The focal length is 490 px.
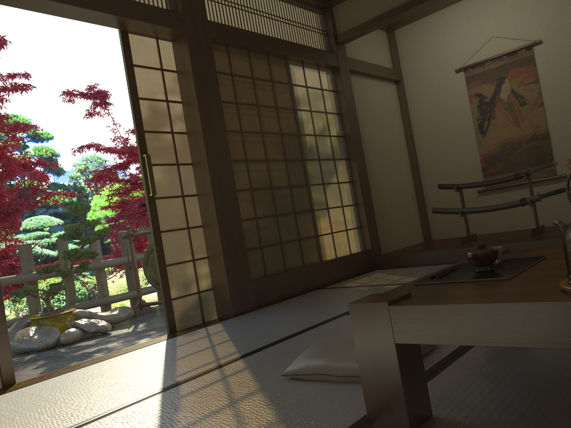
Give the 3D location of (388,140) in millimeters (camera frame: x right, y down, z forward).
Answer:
(1264, -896, 6043)

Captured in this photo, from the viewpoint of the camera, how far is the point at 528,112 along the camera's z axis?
5.43 meters

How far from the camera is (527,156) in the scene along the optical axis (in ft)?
18.0

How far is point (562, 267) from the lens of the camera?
1.43 metres

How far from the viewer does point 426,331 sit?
4.04ft

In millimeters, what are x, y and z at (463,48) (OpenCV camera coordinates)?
(2110, -1964, 5856)

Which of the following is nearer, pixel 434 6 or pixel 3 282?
pixel 3 282

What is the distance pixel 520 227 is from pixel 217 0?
405cm

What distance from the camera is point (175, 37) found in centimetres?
389

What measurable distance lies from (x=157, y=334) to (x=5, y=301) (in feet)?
18.4

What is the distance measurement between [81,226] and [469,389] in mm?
4402

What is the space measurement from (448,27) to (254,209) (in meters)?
3.59

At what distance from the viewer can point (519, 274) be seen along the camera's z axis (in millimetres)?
1435

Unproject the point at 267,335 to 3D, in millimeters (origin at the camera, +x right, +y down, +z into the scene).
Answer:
(-104, 700, 2839)

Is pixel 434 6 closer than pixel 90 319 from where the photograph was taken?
No

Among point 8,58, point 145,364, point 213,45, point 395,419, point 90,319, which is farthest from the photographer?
point 8,58

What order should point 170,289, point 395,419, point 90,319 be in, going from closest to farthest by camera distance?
point 395,419 → point 170,289 → point 90,319

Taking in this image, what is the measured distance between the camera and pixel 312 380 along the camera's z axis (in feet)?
6.15

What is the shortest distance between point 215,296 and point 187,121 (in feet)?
4.58

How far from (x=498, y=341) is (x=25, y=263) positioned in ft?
17.6

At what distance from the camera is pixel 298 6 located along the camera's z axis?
5094 millimetres

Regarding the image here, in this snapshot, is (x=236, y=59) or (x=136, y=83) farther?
(x=236, y=59)

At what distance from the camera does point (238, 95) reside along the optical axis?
4270mm
